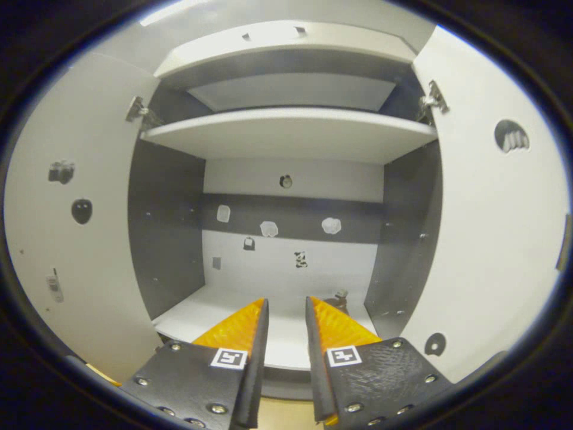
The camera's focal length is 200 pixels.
Query: Give the 3D distance separating the point at <243, 134> and the point at <319, 289>.
[1] 0.47 m
[2] 0.86 m
[3] 0.26 m
Result: [1]
Query: Along the viewing direction, how far away is the point at <243, 134>?
[1] 0.15 m
[2] 0.04 m
[3] 0.07 m
[4] 0.30 m
Result: [4]
Query: Measure how far the point at <406, 273> and the point at <317, 220> are from each other.
[1] 0.27 m
[2] 1.82 m
[3] 0.96 m
[4] 0.51 m
Result: [1]
Query: Depth to the point at <237, 332>, please.
[1] 0.05 m
[2] 0.09 m
[3] 0.02 m
Result: [2]
Query: the depth at the point at <319, 289>?
[1] 0.34 m
[2] 0.50 m
Result: [2]
Query: Does the camera see the point at <406, 273> at a greater distance than the point at <261, 197>?
[1] No
[2] Yes
Result: [1]
